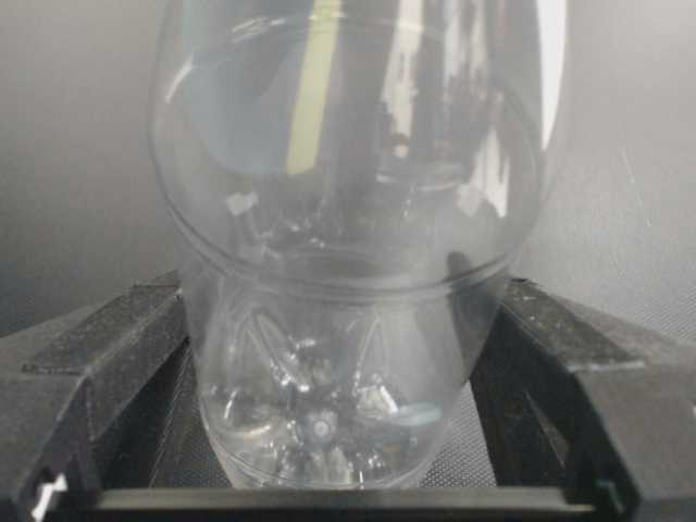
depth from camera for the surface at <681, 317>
16.8 centimetres

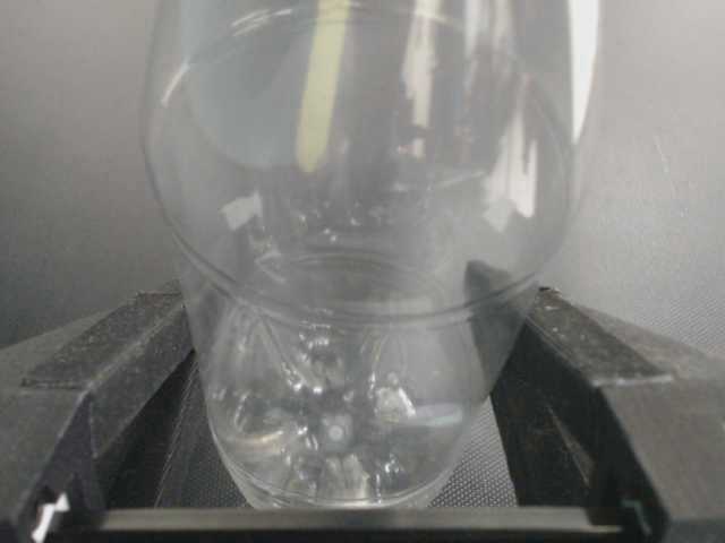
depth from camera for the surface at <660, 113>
19.6 centimetres

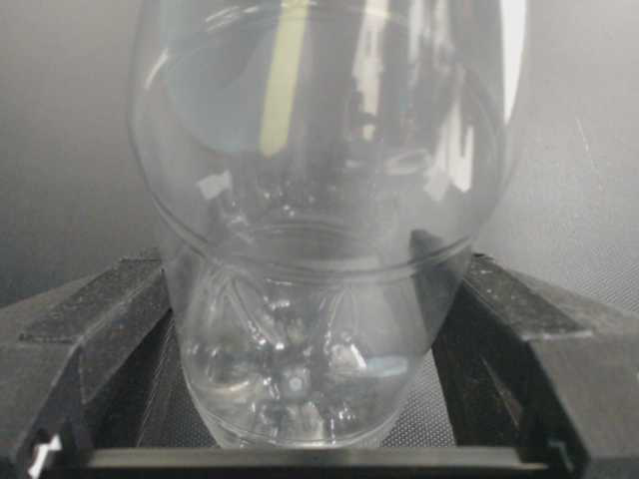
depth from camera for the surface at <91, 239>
16.5 centimetres

